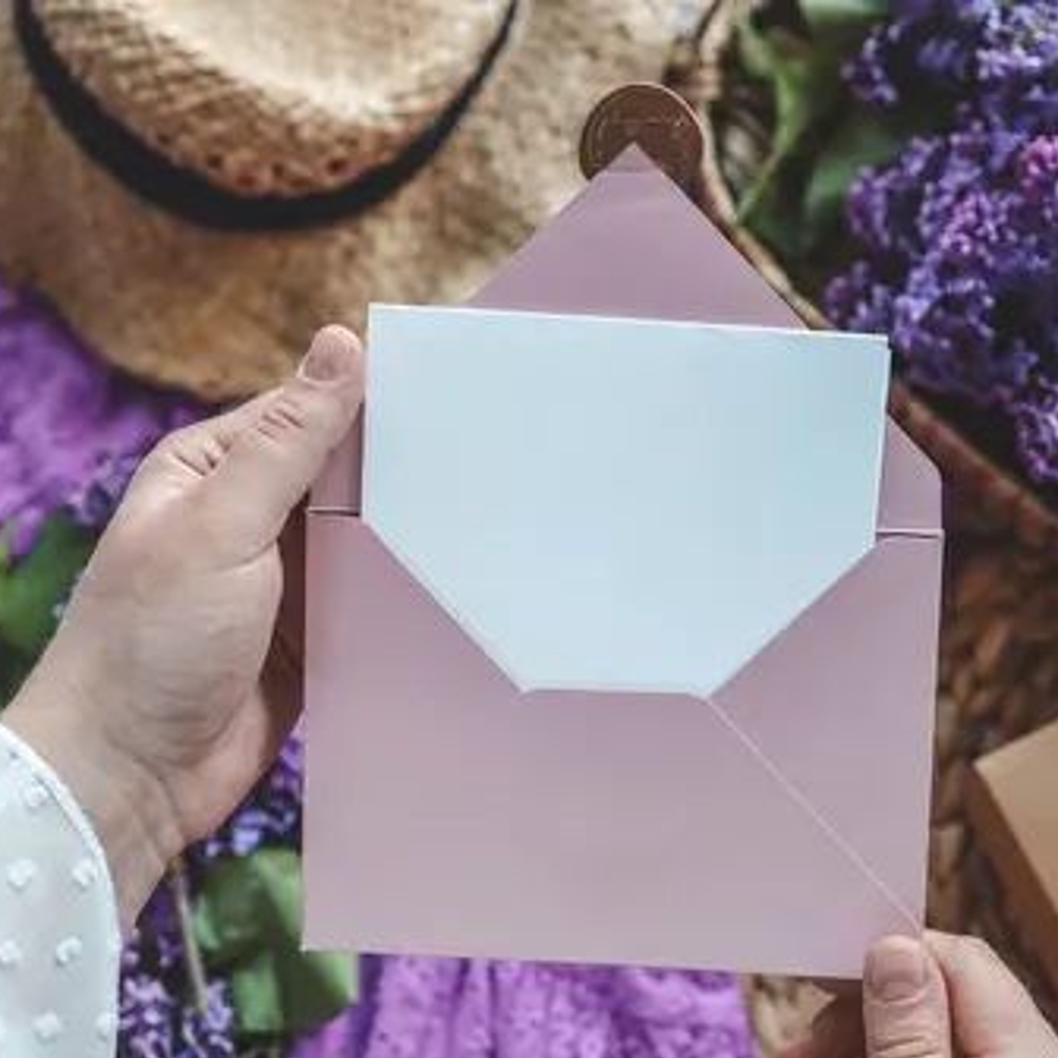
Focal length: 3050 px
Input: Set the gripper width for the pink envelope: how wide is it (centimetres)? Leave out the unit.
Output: 16.6
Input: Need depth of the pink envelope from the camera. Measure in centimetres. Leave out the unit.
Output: 80.3
